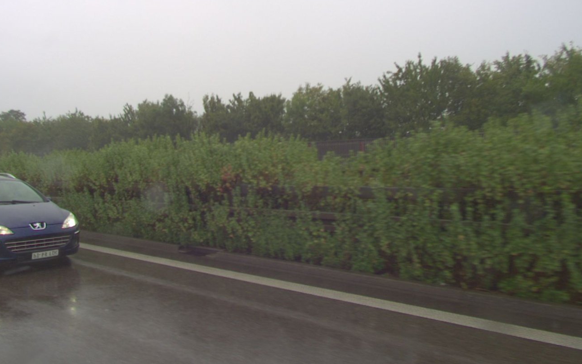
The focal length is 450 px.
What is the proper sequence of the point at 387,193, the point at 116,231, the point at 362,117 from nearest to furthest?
the point at 387,193 < the point at 116,231 < the point at 362,117

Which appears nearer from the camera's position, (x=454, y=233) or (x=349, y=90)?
(x=454, y=233)

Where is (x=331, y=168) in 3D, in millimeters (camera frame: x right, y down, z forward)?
(688, -229, 8043)

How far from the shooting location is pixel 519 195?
18.7 feet

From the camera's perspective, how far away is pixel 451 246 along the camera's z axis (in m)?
5.87

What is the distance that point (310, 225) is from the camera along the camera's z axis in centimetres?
707

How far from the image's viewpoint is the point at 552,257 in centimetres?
527

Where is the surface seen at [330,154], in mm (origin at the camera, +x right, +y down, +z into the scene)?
(681, -480, 8157)

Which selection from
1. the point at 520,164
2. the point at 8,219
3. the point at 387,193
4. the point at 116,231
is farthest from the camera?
the point at 116,231

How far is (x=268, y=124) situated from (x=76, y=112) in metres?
34.5

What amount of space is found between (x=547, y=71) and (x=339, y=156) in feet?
75.3

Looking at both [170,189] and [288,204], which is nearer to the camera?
[288,204]

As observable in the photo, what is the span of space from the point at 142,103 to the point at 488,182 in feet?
160

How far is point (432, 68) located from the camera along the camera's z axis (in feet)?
104

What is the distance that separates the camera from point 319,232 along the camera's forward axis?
7.16 metres

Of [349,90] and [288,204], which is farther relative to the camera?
[349,90]

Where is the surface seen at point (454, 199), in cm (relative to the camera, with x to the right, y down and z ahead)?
(214, 22, 625)

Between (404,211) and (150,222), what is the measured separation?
4.91 m

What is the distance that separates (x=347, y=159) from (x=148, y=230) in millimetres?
4619

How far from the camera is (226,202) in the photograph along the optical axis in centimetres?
803

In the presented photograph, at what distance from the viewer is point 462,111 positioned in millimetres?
28649

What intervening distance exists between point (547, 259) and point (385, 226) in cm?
188

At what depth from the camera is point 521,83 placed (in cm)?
2601
